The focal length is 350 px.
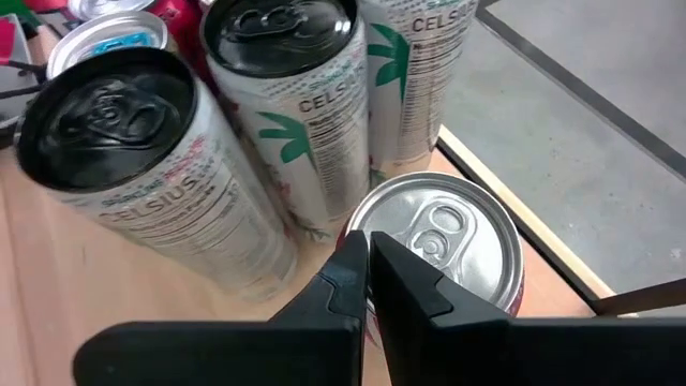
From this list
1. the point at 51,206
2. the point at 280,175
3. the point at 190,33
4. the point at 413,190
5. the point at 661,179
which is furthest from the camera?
the point at 661,179

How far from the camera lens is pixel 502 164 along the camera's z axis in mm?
1236

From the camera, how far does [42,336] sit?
27.3cm

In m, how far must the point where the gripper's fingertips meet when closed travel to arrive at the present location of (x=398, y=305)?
0.036

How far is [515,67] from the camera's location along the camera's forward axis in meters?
1.441

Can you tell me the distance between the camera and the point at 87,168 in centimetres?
9.7

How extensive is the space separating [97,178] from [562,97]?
1.601m

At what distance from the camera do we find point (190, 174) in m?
0.104

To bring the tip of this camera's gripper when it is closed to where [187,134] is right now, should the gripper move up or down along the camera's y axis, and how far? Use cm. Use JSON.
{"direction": "up", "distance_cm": 3.4}

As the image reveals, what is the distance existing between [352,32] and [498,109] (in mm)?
1400

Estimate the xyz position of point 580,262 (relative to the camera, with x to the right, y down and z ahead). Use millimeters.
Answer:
(180, 55, 259)

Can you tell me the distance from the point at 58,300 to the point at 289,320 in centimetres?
32.8

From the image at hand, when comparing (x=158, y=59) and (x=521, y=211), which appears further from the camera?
(x=521, y=211)

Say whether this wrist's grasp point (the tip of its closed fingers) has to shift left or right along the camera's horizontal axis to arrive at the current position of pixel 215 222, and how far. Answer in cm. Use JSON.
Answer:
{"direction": "left", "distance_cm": 5.6}

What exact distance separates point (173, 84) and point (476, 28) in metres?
1.741

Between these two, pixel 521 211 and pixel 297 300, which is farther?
pixel 521 211

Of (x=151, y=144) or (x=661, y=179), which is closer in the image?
(x=151, y=144)

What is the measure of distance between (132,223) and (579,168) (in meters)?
1.419

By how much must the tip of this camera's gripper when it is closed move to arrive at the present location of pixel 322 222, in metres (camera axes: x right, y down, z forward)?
(-0.021, 0.001, 0.096)

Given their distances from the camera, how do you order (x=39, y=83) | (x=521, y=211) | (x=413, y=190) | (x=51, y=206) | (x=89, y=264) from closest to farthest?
(x=413, y=190)
(x=521, y=211)
(x=89, y=264)
(x=51, y=206)
(x=39, y=83)

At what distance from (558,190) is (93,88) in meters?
1.345

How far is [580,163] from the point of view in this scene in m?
1.212

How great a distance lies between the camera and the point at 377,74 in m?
0.154

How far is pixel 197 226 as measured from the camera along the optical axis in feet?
0.402

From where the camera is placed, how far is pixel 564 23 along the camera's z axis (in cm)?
153.5

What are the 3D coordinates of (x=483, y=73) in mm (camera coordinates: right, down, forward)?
(593, -479, 1437)

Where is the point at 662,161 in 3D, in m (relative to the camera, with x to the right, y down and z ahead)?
(1.113, -0.096, 1.191)
